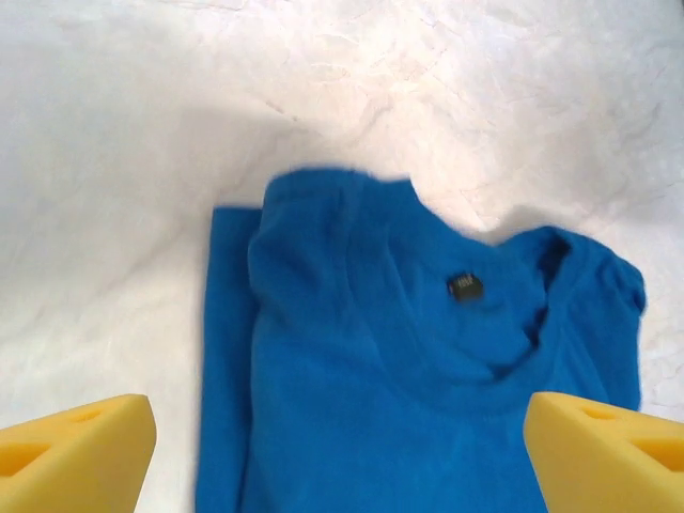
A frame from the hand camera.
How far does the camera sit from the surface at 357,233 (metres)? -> 0.186
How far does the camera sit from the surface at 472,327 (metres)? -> 0.209
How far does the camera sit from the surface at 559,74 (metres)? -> 0.301
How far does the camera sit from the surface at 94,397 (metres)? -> 0.156
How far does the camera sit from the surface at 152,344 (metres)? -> 0.167
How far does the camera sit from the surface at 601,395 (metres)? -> 0.241
